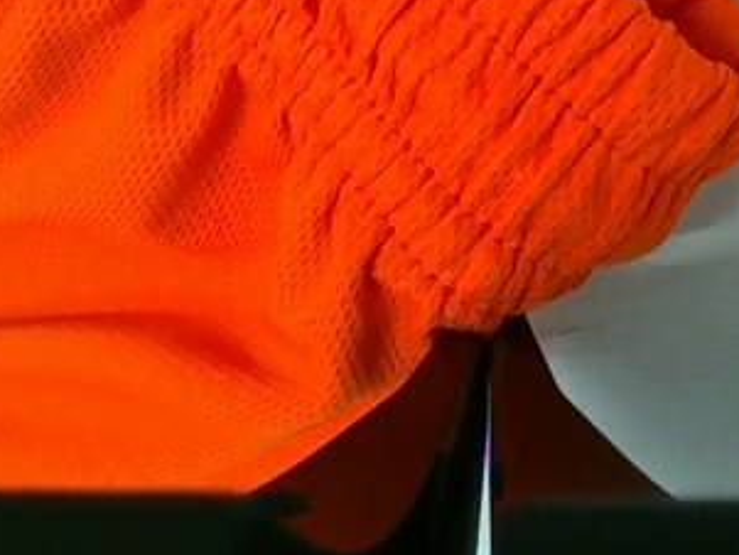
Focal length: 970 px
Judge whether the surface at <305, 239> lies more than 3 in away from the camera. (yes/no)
Yes.

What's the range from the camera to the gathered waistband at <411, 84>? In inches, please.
Approximately 5.1 in.

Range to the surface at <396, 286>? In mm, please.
Approximately 140 mm.

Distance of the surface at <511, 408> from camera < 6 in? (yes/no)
Yes.

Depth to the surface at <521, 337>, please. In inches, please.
Approximately 5.1 in.

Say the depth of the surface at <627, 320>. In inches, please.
Approximately 6.6 in.

